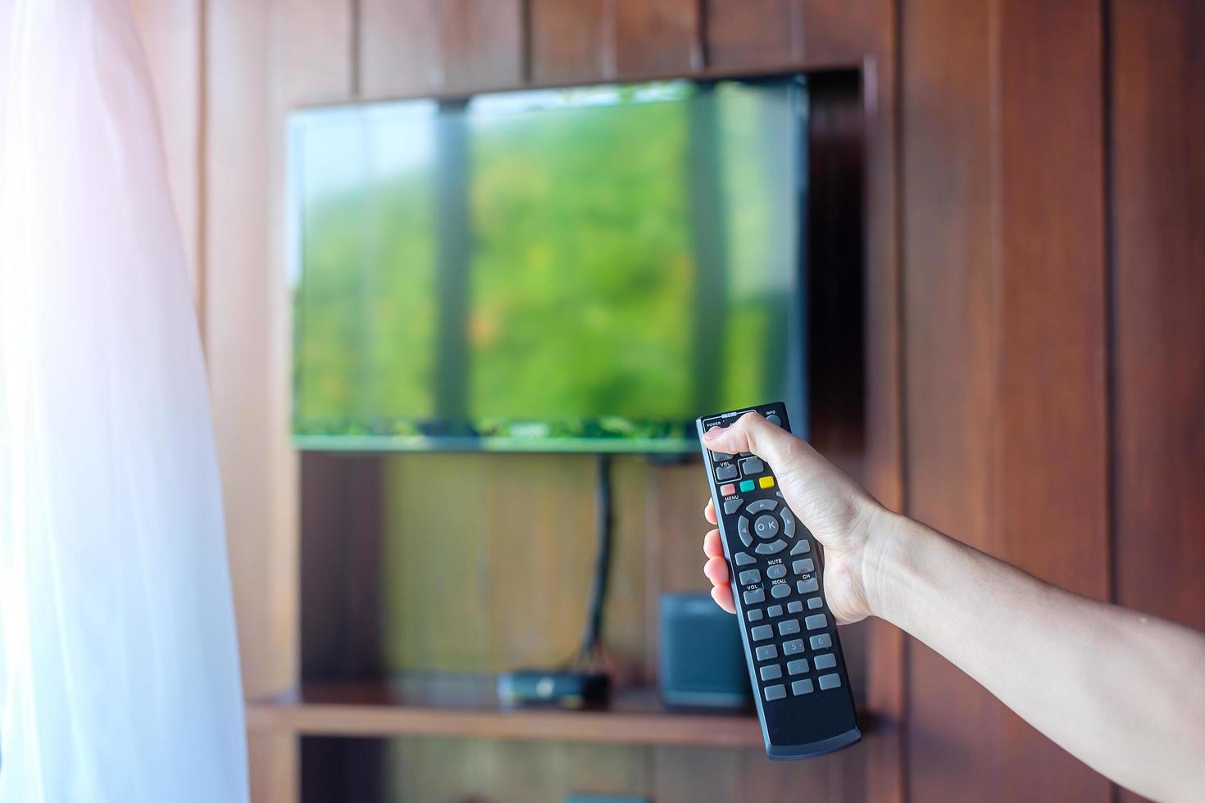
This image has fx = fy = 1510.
the black cable camera depth: 2.75 m
true distance the black cable seen at (600, 560) to the tv screen seen at (548, 265): 0.54 m
the tv screen distance to camera: 2.66 m
